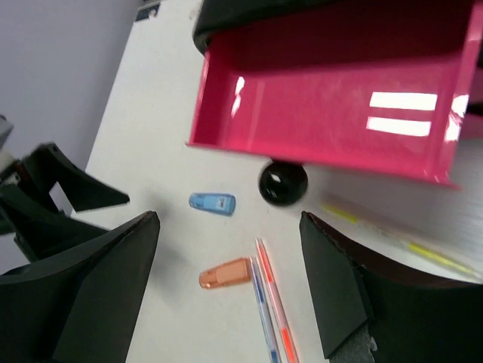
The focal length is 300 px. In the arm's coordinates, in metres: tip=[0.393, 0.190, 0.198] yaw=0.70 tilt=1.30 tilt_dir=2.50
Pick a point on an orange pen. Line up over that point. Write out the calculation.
Orange pen: at (281, 319)
Where the gripper would land: (357, 250)
Gap right in the image ≈ -0.087 m
Gap up in the image ≈ -0.066 m
Image right, in the arm's axes = (cos(yaw), sin(yaw)) = (cos(0.70), sin(0.70)) = (0.765, 0.644)
Image up, in the arm's axes = (-sin(yaw), cos(yaw)) = (-0.644, 0.765)
Move = gap right × image right + gap up × image up = -0.087 × (0.765, 0.644) + (-0.066) × (-0.644, 0.765) = (-0.024, -0.107) m
Target = tip + move = (0.393, 0.190) + (-0.024, -0.107) = (0.369, 0.083) m
Distance to move = √((-0.024)² + (-0.107)²) = 0.110 m
Lined up before moving (within 0.02 m)? 0.110 ≥ 0.02, so no
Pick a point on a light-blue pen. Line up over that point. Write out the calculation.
Light-blue pen: at (269, 330)
Where the gripper would land: (357, 250)
Gap right in the image ≈ -0.105 m
Gap up in the image ≈ -0.079 m
Image right, in the arm's axes = (cos(yaw), sin(yaw)) = (cos(0.70), sin(0.70)) = (0.765, 0.644)
Image up, in the arm's axes = (-sin(yaw), cos(yaw)) = (-0.644, 0.765)
Move = gap right × image right + gap up × image up = -0.105 × (0.765, 0.644) + (-0.079) × (-0.644, 0.765) = (-0.029, -0.128) m
Target = tip + move = (0.393, 0.190) + (-0.029, -0.128) = (0.364, 0.062) m
Distance to move = √((-0.029)² + (-0.128)²) = 0.131 m
Lined up before moving (within 0.02 m)? 0.131 ≥ 0.02, so no
